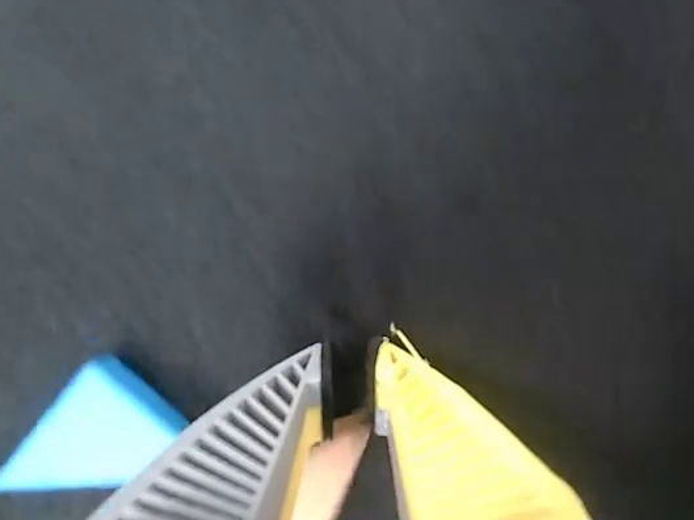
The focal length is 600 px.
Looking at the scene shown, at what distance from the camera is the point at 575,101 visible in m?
0.11

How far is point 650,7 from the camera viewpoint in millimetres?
108

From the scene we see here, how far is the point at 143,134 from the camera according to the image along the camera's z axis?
0.374ft

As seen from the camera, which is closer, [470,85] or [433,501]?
[433,501]

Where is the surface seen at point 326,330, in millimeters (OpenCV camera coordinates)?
(-4, 14, 120)

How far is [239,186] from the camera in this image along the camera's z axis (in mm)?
115

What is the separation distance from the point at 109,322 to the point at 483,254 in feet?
0.25

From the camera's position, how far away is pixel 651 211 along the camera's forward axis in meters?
0.11

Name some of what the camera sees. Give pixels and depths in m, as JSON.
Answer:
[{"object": "blue triangle", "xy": [84, 426], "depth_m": 0.116}]

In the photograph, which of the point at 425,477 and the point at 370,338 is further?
the point at 370,338

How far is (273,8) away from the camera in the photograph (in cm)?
11.1

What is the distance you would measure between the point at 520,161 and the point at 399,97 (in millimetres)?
26

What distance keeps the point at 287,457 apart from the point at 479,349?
0.04m

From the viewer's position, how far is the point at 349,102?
0.368 feet

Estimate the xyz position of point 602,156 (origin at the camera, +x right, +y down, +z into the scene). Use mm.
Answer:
(49, -20, 113)

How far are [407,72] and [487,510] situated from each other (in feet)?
0.25

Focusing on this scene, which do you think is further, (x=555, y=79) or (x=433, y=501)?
(x=555, y=79)

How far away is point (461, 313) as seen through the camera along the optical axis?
0.12 meters
